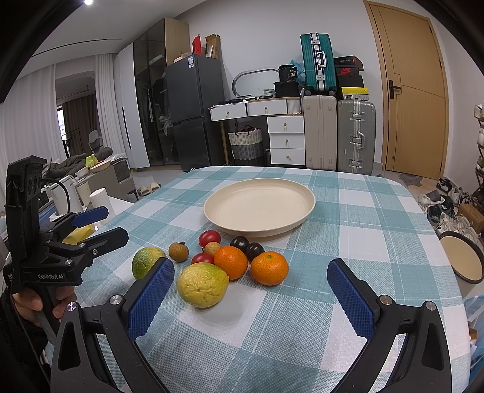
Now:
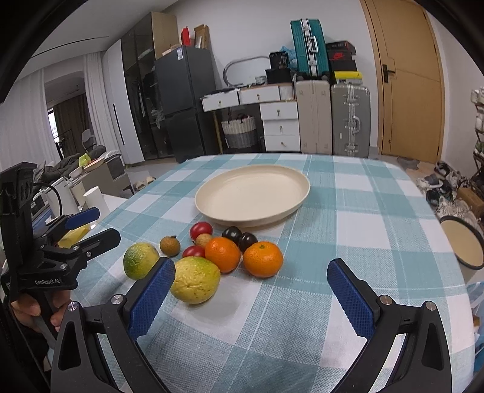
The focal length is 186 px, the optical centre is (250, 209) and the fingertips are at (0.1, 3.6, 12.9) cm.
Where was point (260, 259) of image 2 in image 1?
[267, 268]
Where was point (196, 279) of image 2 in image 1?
[206, 284]
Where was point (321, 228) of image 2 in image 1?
[324, 241]
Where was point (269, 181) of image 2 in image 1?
[276, 194]
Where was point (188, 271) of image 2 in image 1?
[199, 276]
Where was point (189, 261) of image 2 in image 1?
[200, 267]
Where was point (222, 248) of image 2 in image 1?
[231, 256]
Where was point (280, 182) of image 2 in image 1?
[286, 196]
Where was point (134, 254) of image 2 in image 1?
[144, 257]
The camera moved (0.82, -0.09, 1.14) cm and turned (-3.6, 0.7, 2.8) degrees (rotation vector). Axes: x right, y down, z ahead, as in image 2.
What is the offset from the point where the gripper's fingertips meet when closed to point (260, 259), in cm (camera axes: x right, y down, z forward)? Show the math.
In image 1: (267, 268)
Lens distortion: small
Corrected for the turn = (267, 268) rotated by (3.6, -0.7, -2.8) degrees = (267, 254)
Shift in x = 267 − 260 = 7 px, too small to triangulate
Depth ≈ 17.1 cm
Right of the camera = (x − centre x) × depth ÷ focal length = (260 − 250) × 17.1 ÷ 186 = 0.9 cm
Down from the camera = (y − centre y) × depth ÷ focal length = (259 − 209) × 17.1 ÷ 186 = 4.6 cm
From the fingertips = (right, down, depth) − fingertips = (0.9, 4.6, 17.1) − (0.1, 3.6, 12.9) = (0.8, 1.0, 4.2) cm
Would the fingertips close on that exact spot? no
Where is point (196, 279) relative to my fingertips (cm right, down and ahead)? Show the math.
In image 1: (206, 284)
Lens distortion: too large to triangulate
Depth ≈ 14.6 cm
Right of the camera ≈ -4.7 cm
Down from the camera ≈ 6.0 cm
From the fingertips = (right, down, depth) − fingertips = (-4.7, 6.0, 14.6) − (0.1, 3.6, 12.9) = (-4.8, 2.4, 1.7) cm
Would the fingertips close on that exact spot? no
